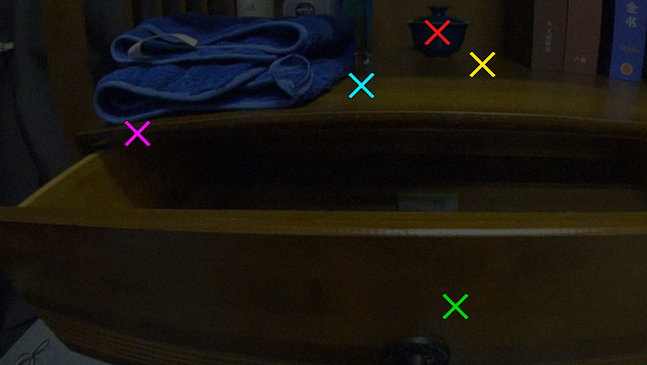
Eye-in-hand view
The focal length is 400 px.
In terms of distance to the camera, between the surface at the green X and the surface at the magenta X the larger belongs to the surface at the magenta X.
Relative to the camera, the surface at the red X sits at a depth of 38.9 centimeters.
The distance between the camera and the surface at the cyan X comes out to 30.2 centimeters.
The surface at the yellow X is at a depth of 37.5 centimeters.
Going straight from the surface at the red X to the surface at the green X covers 36.4 centimeters.
